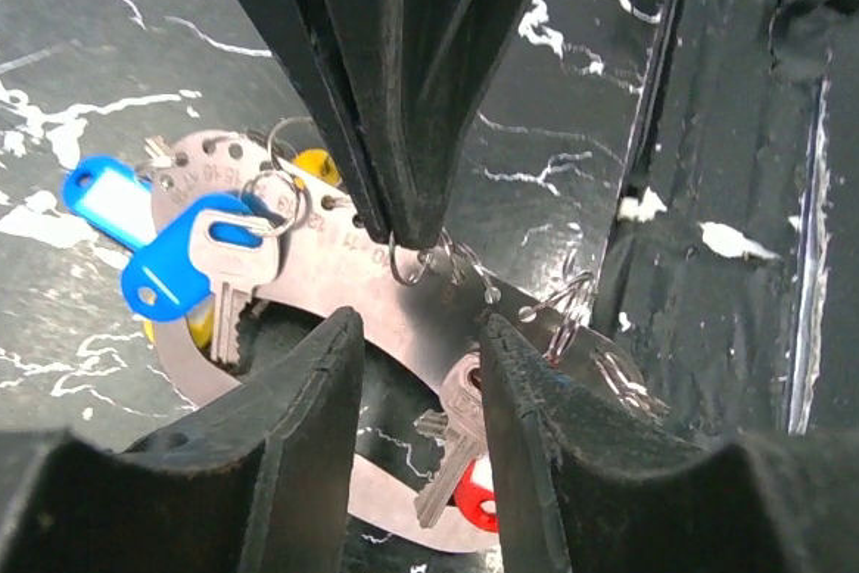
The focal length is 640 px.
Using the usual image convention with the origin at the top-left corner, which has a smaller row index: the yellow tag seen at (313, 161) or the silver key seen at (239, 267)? the yellow tag
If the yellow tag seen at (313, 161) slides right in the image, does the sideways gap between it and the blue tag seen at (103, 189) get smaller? no
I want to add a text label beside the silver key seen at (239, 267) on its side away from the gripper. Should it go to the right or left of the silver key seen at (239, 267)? left
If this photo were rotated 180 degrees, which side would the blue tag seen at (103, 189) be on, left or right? right
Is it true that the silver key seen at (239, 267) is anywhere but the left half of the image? no
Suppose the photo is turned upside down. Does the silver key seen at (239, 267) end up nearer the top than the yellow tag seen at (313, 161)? yes
